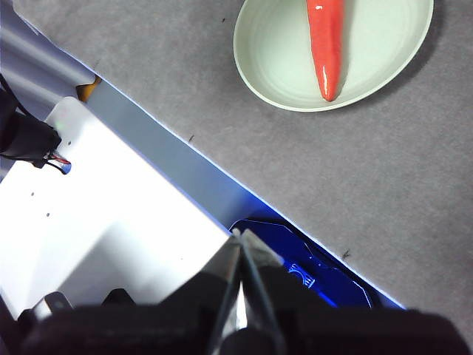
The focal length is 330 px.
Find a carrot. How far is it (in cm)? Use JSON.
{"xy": [326, 12], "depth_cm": 32.8}
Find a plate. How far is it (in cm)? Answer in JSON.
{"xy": [385, 31], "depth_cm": 33.4}
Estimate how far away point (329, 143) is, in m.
0.332
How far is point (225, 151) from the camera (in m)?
0.375
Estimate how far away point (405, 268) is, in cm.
28.1
